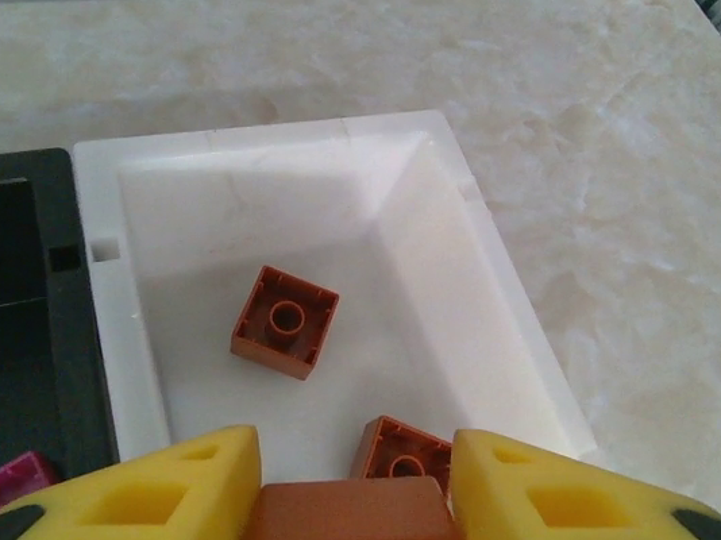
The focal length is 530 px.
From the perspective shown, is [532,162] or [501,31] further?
[501,31]

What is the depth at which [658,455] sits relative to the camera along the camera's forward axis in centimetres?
24.4

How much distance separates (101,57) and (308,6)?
0.392ft

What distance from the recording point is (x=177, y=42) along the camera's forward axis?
0.270 m

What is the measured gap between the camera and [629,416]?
9.79 inches

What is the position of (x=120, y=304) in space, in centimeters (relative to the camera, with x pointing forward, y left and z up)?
(13.3, 6.1, -0.9)

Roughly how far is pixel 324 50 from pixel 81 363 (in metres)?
0.227

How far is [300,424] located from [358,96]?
0.573 ft

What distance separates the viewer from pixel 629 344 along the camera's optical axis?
0.265 metres

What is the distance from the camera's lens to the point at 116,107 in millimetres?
245

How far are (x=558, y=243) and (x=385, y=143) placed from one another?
0.461ft

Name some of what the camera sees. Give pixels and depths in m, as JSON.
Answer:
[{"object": "white tray", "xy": [266, 135], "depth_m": 0.164}, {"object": "orange-brown brick", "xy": [347, 520], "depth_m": 0.083}]

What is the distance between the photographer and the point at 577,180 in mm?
303

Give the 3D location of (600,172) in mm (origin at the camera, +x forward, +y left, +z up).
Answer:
(311, -140, 57)

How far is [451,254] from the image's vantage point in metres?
0.180

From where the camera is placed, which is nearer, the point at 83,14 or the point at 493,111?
the point at 83,14

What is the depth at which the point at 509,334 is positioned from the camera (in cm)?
16.0

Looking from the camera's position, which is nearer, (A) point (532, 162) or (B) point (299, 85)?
(B) point (299, 85)
